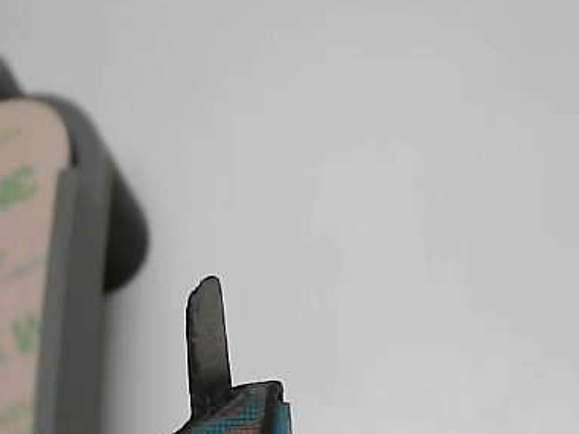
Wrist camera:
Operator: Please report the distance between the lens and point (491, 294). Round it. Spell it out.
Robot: Thirty-four centimetres.
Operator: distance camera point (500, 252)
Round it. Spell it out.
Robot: Thirty-four centimetres.
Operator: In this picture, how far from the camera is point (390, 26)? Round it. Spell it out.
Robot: Forty centimetres.
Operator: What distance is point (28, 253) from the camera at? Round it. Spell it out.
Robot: Thirty centimetres.
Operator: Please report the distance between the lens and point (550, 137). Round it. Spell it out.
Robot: Thirty-six centimetres.
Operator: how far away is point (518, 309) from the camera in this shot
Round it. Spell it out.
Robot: Thirty-three centimetres.
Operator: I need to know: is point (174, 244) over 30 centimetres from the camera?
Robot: Yes.
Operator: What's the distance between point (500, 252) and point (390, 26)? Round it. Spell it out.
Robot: Eleven centimetres.
